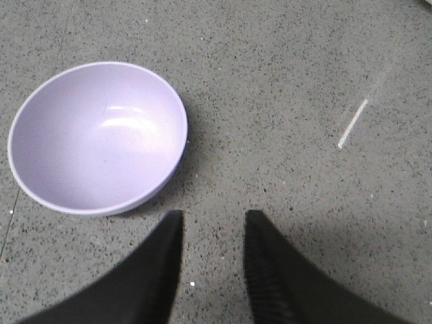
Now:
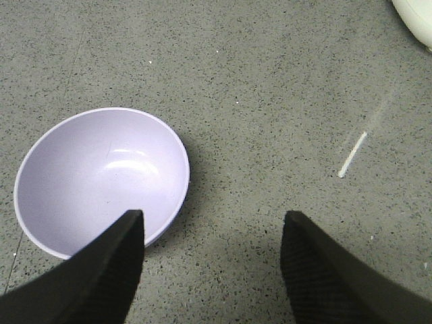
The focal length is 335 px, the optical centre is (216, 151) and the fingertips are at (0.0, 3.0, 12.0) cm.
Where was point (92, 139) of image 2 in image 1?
[87, 95]
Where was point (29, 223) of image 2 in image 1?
[25, 179]
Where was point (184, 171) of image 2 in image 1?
[182, 131]
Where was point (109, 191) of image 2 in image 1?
[106, 149]
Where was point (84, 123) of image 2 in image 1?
[78, 78]
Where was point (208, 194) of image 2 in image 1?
[207, 153]
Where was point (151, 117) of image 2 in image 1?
[149, 72]
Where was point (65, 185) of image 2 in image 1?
[61, 142]
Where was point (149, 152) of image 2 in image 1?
[147, 110]
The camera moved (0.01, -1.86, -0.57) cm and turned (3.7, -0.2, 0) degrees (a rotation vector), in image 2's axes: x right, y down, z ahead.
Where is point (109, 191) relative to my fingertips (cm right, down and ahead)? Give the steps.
In image 1: (106, 149)
Lens distortion: small
Without the rotation = (106, 149) rotated by (-3.7, 0.2, 0) degrees = (107, 171)
Disparity in y = 171 - 191 = -20 px
Pixels from centre = 171 - 151 = 20 px
Depth = (focal length * move down - pixels from centre * move ahead) / disparity = (335 * (-1.86) - 20 * (-0.57)) / (-20) = (-623.1 - (-11.4)) / (-20) = -611.7 / (-20) = 30.6 cm
Right of the camera = (x - centre x) * depth / focal length = (109 - 216) * 30.6 / 335 = -9.8 cm
Down from the camera = (y - centre y) * depth / focal length = (191 - 151) * 30.6 / 335 = 3.7 cm
From the fingertips = (right, down, depth) - fingertips = (-9.8, 3.7, 30.6) - (0.0, 3.0, 12.0) = (-9.8, 0.7, 18.6) cm
Would the fingertips close on that exact spot? no
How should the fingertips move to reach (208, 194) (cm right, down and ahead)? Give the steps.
In image 1: (207, 153)
Lens distortion: small
Without the rotation = (207, 153) rotated by (-3.7, 0.2, 0) degrees = (208, 175)
Disparity in y = 175 - 194 = -19 px
Pixels from centre = 175 - 151 = 24 px
Depth = (focal length * move down - pixels from centre * move ahead) / disparity = (335 * (-1.86) - 24 * (-0.57)) / (-19) = (-623.1 - (-13.68)) / (-19) = -609.42 / (-19) = 32.1 cm
Right of the camera = (x - centre x) * depth / focal length = (208 - 216) * 32.1 / 335 = -0.8 cm
Down from the camera = (y - centre y) * depth / focal length = (194 - 151) * 32.1 / 335 = 4.1 cm
From the fingertips = (right, down, depth) - fingertips = (-0.8, 4.1, 32.1) - (0.0, 3.0, 12.0) = (-0.8, 1.1, 20.1) cm
Would the fingertips close on that exact spot? no
